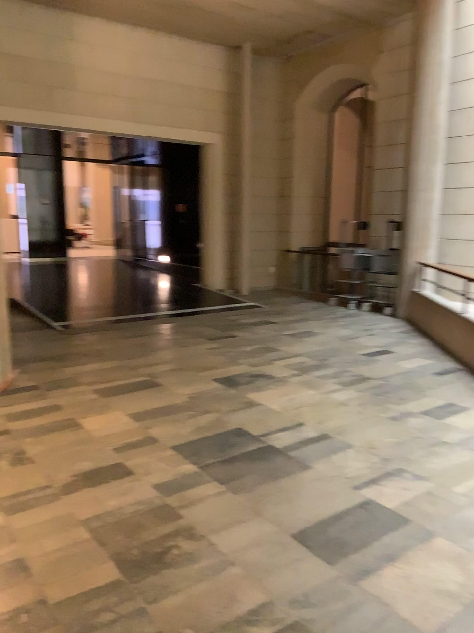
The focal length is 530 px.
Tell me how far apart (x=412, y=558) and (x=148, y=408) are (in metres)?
2.42

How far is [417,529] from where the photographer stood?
103 inches

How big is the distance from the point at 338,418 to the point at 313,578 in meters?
1.90

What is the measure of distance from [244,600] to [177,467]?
1.22m

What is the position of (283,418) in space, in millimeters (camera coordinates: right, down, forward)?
(354, 795, 4066)

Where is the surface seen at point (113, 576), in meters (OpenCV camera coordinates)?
(-0.54, 1.12, 2.27)

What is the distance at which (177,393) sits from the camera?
15.1 ft

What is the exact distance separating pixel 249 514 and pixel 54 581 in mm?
982

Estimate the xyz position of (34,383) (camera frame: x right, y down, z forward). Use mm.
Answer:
(-1831, 617, 4742)

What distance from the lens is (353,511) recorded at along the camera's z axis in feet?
9.07

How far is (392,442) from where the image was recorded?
3627mm

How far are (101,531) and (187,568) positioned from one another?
0.53m

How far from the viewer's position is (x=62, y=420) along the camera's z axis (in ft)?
12.9

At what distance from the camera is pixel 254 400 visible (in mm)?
4445

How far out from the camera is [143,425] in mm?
3900

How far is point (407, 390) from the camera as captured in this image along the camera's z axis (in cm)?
468

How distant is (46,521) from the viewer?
8.72 feet
